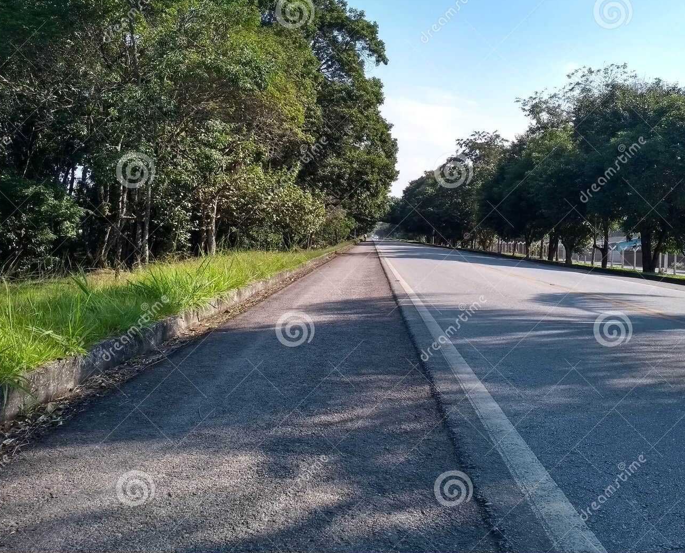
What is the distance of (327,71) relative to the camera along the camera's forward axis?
3387 centimetres

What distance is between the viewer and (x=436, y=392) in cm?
528

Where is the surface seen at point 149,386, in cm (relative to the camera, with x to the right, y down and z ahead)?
(-175, 100, 572)

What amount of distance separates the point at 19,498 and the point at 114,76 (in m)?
14.6

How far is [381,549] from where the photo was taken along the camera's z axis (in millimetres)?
2738

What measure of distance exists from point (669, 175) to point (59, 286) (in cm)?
2709

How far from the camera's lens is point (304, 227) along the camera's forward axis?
26596mm

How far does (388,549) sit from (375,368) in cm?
356

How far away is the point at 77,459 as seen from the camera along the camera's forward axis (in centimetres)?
393

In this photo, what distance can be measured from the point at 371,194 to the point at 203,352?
33.1 meters

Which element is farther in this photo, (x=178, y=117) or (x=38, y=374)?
(x=178, y=117)

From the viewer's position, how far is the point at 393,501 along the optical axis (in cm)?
318

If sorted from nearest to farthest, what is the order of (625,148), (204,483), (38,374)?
(204,483) < (38,374) < (625,148)

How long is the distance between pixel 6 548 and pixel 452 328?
6.54 m

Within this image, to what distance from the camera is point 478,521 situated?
2.96 metres

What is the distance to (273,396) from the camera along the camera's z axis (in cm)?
523

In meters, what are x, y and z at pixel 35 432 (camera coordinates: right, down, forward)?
(-2.17, 1.10, 4.50)

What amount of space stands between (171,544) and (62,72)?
1601cm

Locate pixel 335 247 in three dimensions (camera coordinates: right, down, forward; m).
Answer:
(-0.59, -2.61, 54.87)

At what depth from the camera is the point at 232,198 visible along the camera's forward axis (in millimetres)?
20997

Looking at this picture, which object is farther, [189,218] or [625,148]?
[625,148]

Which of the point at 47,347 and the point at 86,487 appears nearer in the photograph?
the point at 86,487

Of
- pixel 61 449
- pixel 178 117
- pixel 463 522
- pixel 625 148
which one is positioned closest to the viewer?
pixel 463 522
